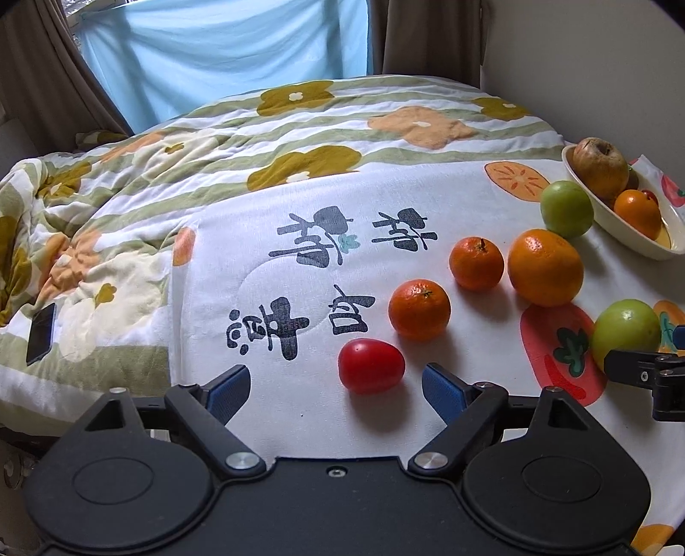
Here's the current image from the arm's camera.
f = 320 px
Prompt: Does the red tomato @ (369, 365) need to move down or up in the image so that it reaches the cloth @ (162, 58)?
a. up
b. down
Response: a. up

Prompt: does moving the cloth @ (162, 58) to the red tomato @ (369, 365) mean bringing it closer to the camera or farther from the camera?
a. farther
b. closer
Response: b. closer

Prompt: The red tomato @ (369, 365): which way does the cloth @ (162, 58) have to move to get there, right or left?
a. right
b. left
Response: a. right

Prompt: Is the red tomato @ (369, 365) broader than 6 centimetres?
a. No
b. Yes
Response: a. No

